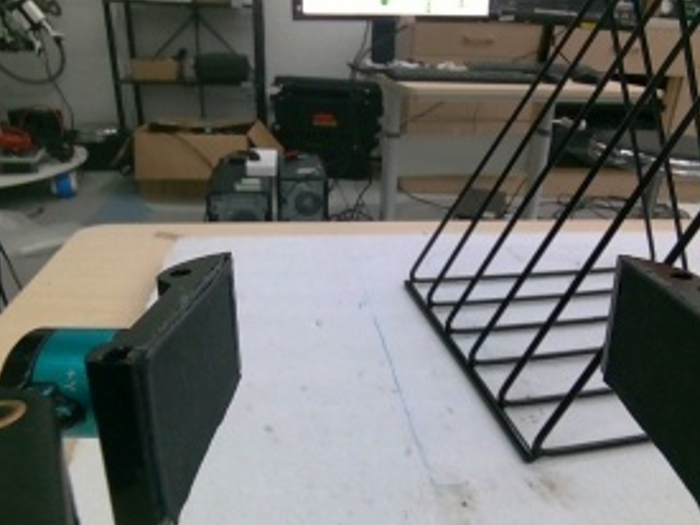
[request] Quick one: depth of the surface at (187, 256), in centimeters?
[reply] About 40.1cm.
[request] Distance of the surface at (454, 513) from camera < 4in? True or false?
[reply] false
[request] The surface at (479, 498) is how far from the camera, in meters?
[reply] About 0.203m from the camera.
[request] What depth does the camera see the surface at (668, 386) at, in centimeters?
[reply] The surface at (668, 386) sits about 8.5cm away.
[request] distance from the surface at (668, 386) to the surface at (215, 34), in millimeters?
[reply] Looks like 3398mm.
